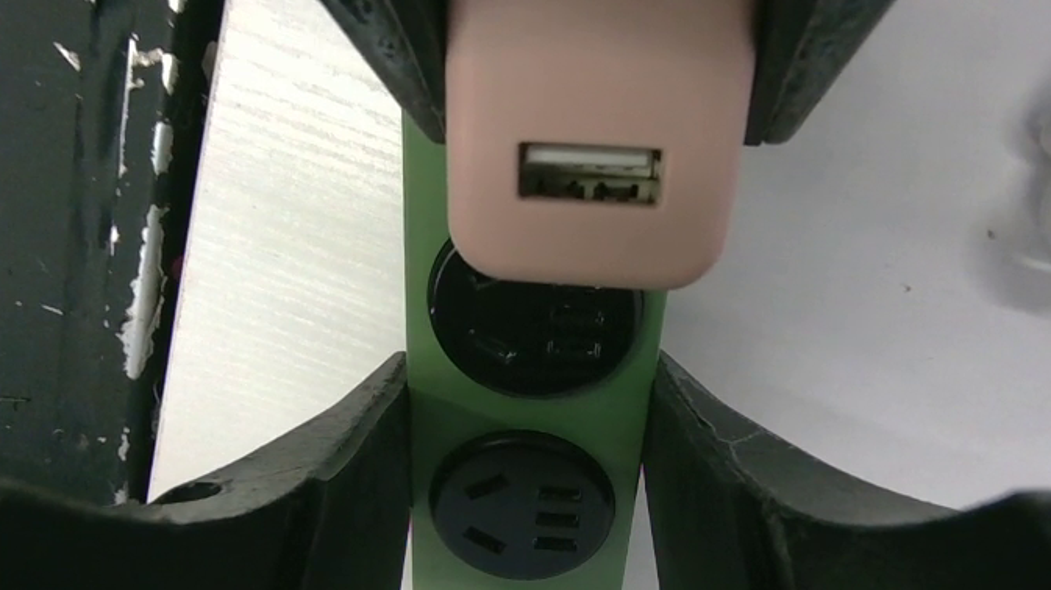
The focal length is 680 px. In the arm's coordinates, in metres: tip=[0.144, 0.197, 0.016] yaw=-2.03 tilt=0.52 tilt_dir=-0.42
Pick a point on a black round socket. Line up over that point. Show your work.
Black round socket: pixel (536, 339)
Spot straight below the gripper: (528, 362)
Offset right in the picture ≈ 0.003 m
Offset up in the picture ≈ 0.019 m
Picture right, in the arm's axes = (cos(yaw), sin(yaw)) = (cos(-2.03), sin(-2.03)) = (-0.443, -0.896)
Picture up, in the arm's axes = (-sin(yaw), cos(yaw)) = (0.896, -0.443)
Move = offset right × picture right + offset up × picture up = 0.003 × (-0.443, -0.896) + 0.019 × (0.896, -0.443) = (0.016, -0.011) m
Target = tip + move = (0.144, 0.197) + (0.016, -0.011) = (0.160, 0.186) m
Length of the move = √(0.016² + (-0.011)²) = 0.019 m
Lined up before the move (within 0.02 m)? 0.019 < 0.02, so yes
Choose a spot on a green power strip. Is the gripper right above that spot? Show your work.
Green power strip: pixel (463, 409)
Spot straight below the gripper: (528, 362)
Offset right in the picture ≈ -0.011 m
Offset up in the picture ≈ 0.004 m
Picture right, in the arm's axes = (cos(yaw), sin(yaw)) = (cos(-2.03), sin(-2.03)) = (-0.443, -0.896)
Picture up, in the arm's axes = (-sin(yaw), cos(yaw)) = (0.896, -0.443)
Move = offset right × picture right + offset up × picture up = -0.011 × (-0.443, -0.896) + 0.004 × (0.896, -0.443) = (0.008, 0.008) m
Target = tip + move = (0.144, 0.197) + (0.008, 0.008) = (0.152, 0.205) m
Length of the move = √(0.008² + 0.008²) = 0.011 m
Lined up (within 0.02 m)? 0.011 < 0.02, so yes
